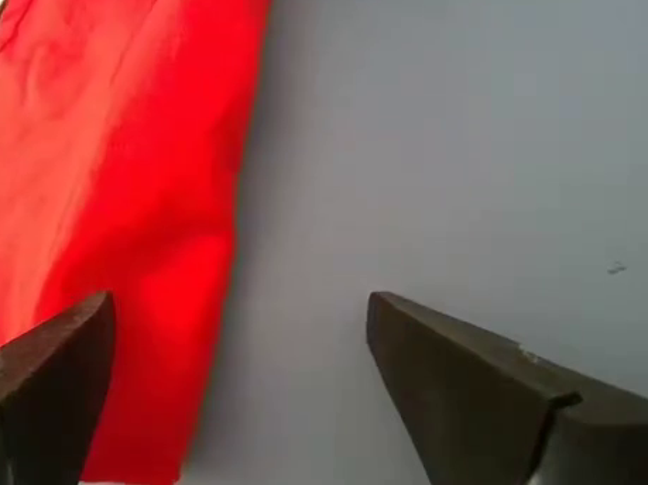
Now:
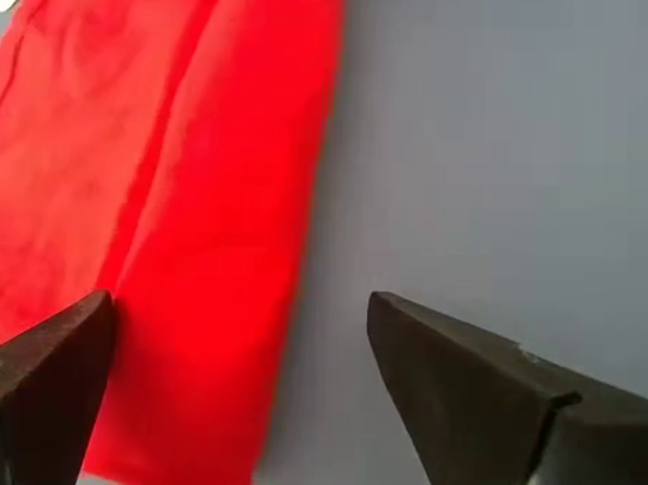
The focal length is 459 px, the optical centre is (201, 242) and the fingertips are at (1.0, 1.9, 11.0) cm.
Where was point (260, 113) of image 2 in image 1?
[187, 125]
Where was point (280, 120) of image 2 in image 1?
[206, 132]
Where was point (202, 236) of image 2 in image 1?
[123, 240]
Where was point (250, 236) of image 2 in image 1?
[169, 241]
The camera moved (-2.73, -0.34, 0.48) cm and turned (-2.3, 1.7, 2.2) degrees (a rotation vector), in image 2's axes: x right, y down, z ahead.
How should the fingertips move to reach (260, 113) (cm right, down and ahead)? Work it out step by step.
Same point in image 1: (187, 125)
Lens distortion: small
Without the rotation = (187, 125) rotated by (2.3, -1.7, -2.2) degrees = (168, 106)
Parallax in x = 168 - 260 = -92 px
Pixels from centre = 168 - 201 = -33 px
Depth = (focal length · move right - pixels from centre · move ahead) / parallax = (459 · (-2.73) - (-33) · 0.48) / (-92) = (-1253.07 - (-15.84)) / (-92) = -1237.23 / (-92) = 13.4 cm
Right of the camera = (x - centre x) · depth / focal length = (260 - 201) · 13.4 / 459 = 1.7 cm
Down from the camera = (y - centre y) · depth / focal length = (113 - 242) · 13.4 / 459 = -3.8 cm
From the fingertips = (right, down, depth) - fingertips = (1.7, -3.8, 13.4) - (1.0, 1.9, 11.0) = (0.7, -5.7, 2.4) cm
Between the fingers? no
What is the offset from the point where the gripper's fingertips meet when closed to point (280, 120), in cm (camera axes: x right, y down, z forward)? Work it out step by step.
Same point in image 1: (206, 132)
Lens distortion: small
Without the rotation = (206, 132) rotated by (2.3, -1.7, -2.2) degrees = (188, 112)
Parallax in x = 188 - 280 = -92 px
Pixels from centre = 188 - 201 = -13 px
Depth = (focal length · move right - pixels from centre · move ahead) / parallax = (459 · (-2.73) - (-13) · 0.48) / (-92) = (-1253.07 - (-6.24)) / (-92) = -1246.83 / (-92) = 13.6 cm
Right of the camera = (x - centre x) · depth / focal length = (280 - 201) · 13.6 / 459 = 2.3 cm
Down from the camera = (y - centre y) · depth / focal length = (120 - 242) · 13.6 / 459 = -3.6 cm
From the fingertips = (right, down, depth) - fingertips = (2.3, -3.6, 13.6) - (1.0, 1.9, 11.0) = (1.3, -5.5, 2.6) cm
Between the fingers? no
